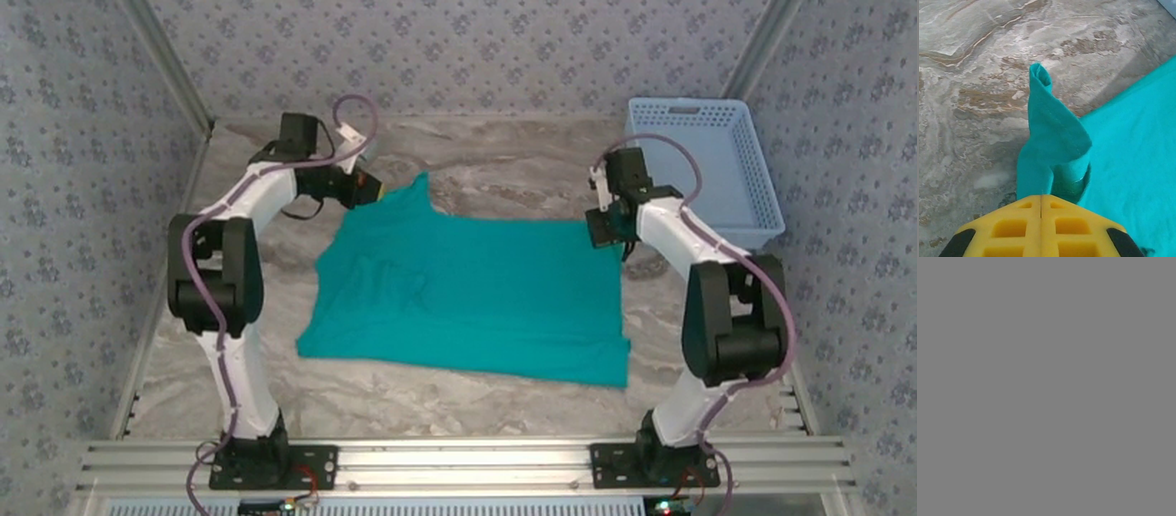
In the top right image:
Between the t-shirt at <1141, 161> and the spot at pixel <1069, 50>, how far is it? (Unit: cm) It's about 17.4 cm.
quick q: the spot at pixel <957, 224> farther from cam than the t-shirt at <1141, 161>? no
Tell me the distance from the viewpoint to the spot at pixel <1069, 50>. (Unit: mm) Roughly 292 mm.
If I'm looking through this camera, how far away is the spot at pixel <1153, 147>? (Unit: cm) I'd estimate 27.9 cm.
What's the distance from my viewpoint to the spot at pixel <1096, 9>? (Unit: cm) Roughly 35.2 cm from the viewpoint.
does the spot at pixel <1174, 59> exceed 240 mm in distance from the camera yes
